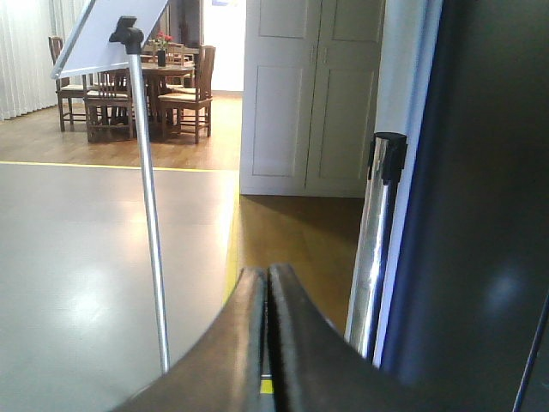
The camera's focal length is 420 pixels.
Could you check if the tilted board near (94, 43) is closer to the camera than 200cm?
Yes
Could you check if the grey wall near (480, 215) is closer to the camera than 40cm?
No
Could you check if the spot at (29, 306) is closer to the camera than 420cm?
Yes
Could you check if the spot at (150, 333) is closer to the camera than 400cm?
Yes
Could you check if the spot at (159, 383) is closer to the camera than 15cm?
Yes
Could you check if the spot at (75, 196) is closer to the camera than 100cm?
No
